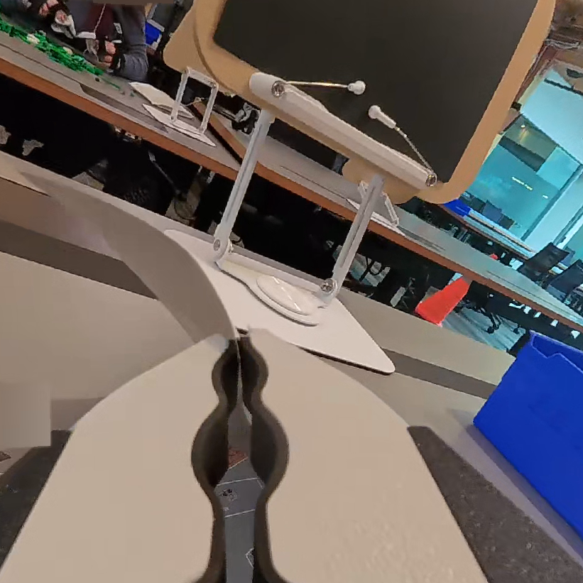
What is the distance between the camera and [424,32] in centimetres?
56.0

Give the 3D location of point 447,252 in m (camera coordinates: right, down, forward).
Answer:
(0.626, -0.133, 2.487)

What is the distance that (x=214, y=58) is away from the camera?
470 mm

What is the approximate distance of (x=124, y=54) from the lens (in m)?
2.076

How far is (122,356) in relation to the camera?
1.077 feet

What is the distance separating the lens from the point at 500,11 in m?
0.597

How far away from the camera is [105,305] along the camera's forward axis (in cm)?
37.1

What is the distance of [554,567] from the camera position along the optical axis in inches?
2.78

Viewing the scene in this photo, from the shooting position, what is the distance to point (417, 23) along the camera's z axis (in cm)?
55.3

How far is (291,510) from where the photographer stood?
7.7 centimetres

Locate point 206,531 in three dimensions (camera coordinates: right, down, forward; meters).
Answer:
(-0.012, 0.033, 0.072)
